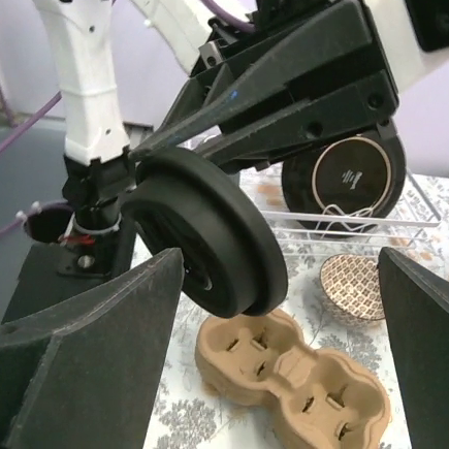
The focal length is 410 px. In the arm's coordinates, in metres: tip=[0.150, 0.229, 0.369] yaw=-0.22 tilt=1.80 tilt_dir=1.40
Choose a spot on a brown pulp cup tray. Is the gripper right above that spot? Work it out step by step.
Brown pulp cup tray: pixel (325, 402)
Spot straight below the gripper: (270, 287)
Error right in the picture ≈ 0.118 m
Error up in the picture ≈ 0.122 m, after correcting for the viewing angle (in raw pixels, the point is below the landing spot)
Picture right, in the arm's axes = (cos(yaw), sin(yaw)) = (cos(-0.22), sin(-0.22)) = (0.976, -0.218)
Picture up, in the arm's axes = (-sin(yaw), cos(yaw)) = (0.218, 0.976)
Move = error right · picture right + error up · picture up = 0.118 · (0.976, -0.218) + 0.122 · (0.218, 0.976) = (0.142, 0.093) m
New position = tip + move = (0.150, 0.229) + (0.142, 0.093) = (0.292, 0.322) m
Length of the move = √(0.142² + 0.093²) = 0.170 m
Lined up (within 0.02 m)? 0.170 ≥ 0.02, so no
